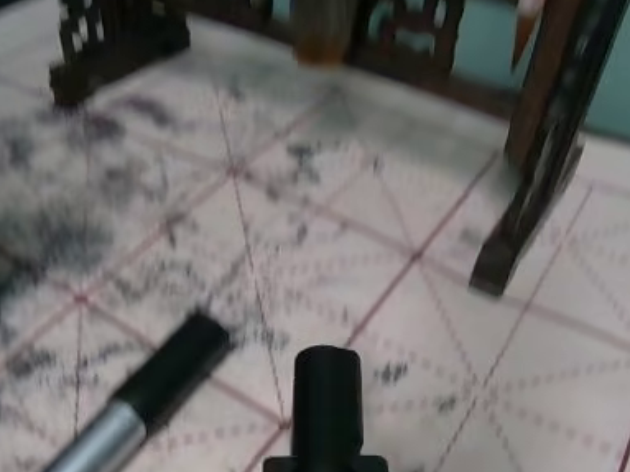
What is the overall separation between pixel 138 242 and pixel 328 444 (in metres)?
0.156

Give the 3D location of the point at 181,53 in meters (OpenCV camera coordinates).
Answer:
(-0.084, -0.115, 0.411)

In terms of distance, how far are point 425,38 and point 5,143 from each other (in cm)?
21.7

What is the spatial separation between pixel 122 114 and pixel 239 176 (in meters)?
0.089

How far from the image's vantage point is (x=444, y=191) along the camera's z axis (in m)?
0.313

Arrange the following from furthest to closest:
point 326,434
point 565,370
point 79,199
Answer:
1. point 79,199
2. point 565,370
3. point 326,434

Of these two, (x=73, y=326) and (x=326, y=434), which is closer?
(x=326, y=434)

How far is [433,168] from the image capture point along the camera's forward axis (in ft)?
1.073

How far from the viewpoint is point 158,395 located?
20.8cm

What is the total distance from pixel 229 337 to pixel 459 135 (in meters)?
0.180

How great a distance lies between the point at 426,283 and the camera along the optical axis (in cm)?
26.7

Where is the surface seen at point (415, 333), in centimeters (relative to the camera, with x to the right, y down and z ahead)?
(3.8, 3.7, 24.7)

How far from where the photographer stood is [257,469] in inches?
7.95

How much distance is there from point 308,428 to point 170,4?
25.9cm

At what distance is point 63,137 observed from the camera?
0.339 m

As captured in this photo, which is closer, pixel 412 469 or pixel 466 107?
pixel 412 469

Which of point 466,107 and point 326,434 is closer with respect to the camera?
point 326,434

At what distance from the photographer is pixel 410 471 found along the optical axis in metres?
0.204

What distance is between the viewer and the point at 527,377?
23.3 centimetres

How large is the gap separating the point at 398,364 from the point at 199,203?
0.123 metres

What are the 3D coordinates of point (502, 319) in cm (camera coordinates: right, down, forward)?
(7.3, 3.3, 25.4)

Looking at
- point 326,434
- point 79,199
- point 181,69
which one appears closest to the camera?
point 326,434

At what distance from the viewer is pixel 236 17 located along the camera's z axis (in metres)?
0.319
